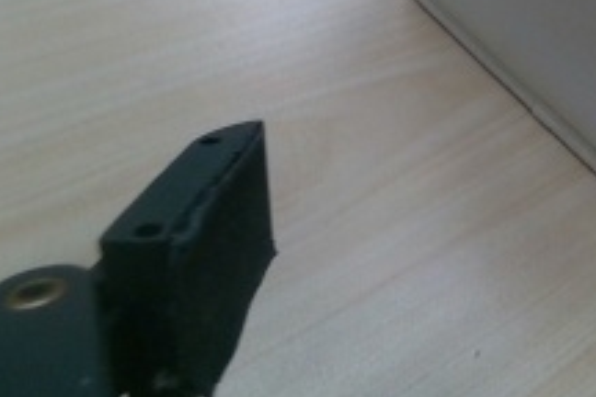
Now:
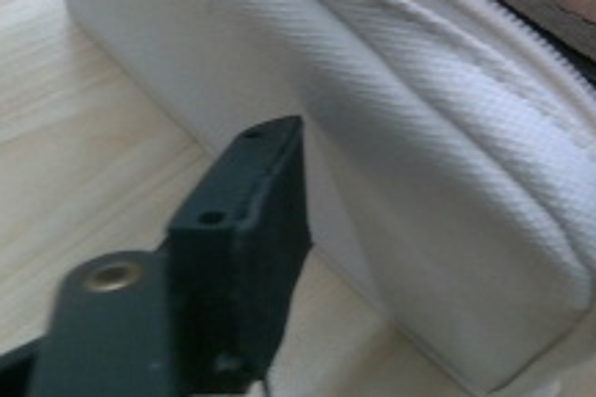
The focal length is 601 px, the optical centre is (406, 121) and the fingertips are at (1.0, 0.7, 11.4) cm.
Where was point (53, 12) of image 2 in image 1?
out of view
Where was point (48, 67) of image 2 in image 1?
[398, 31]
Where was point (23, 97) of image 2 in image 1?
[382, 52]
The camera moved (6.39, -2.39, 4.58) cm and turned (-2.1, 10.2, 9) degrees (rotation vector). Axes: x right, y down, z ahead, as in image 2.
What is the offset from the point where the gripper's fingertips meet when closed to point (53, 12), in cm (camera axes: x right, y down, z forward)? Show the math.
Match in image 1: out of view, so can't triangulate
Depth ≈ 21.2 cm
Right of the camera = (x - centre x) × depth / focal length = (53 - 406) × 21.2 / 601 = -12.5 cm
Down from the camera = (y - centre y) × depth / focal length = (12 - 121) × 21.2 / 601 = -3.8 cm
From the fingertips = (right, down, depth) - fingertips = (-12.5, -3.8, 21.2) - (1.0, 0.7, 11.4) = (-13.5, -4.5, 9.8) cm
Between the fingers? no
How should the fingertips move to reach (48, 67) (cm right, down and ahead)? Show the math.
Match in image 1: (398, 31)
Lens distortion: small
Corrected for the turn = (398, 31) rotated by (2.1, -10.2, -9) degrees = (273, 17)
Parallax in x = 273 - 48 = 225 px
Pixels from centre = 273 - 406 = -133 px
Depth = (focal length × move right - pixels from centre × move ahead) / parallax = (601 × 6.39 - (-133) × 4.58) / 225 = (3840.39 - (-609.14)) / 225 = 4449.53 / 225 = 19.8 cm
Right of the camera = (x - centre x) × depth / focal length = (48 - 406) × 19.8 / 601 = -11.8 cm
Down from the camera = (y - centre y) × depth / focal length = (67 - 121) × 19.8 / 601 = -1.8 cm
From the fingertips = (right, down, depth) - fingertips = (-11.8, -1.8, 19.8) - (1.0, 0.7, 11.4) = (-12.8, -2.5, 8.4) cm
Between the fingers? no
